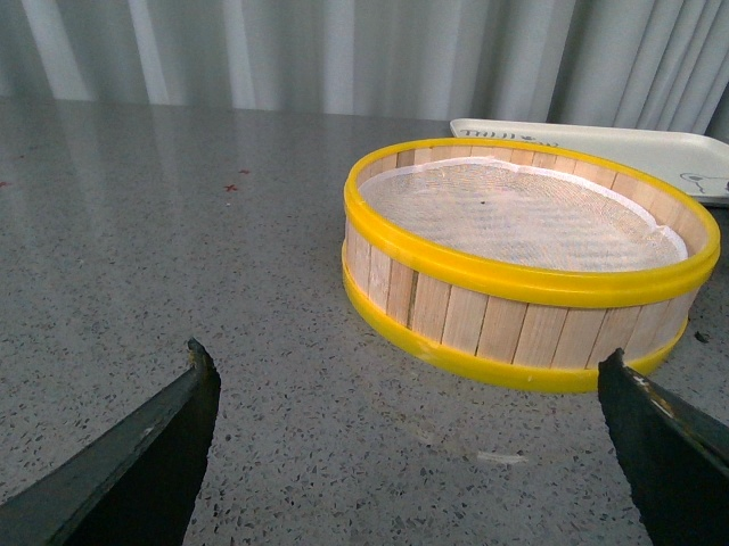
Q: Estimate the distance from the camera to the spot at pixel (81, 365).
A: 22.4 centimeters
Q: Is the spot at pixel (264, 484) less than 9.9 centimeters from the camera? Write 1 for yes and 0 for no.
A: 0
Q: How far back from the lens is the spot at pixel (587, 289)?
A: 19.2 centimeters
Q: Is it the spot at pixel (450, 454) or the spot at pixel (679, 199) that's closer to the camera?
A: the spot at pixel (450, 454)
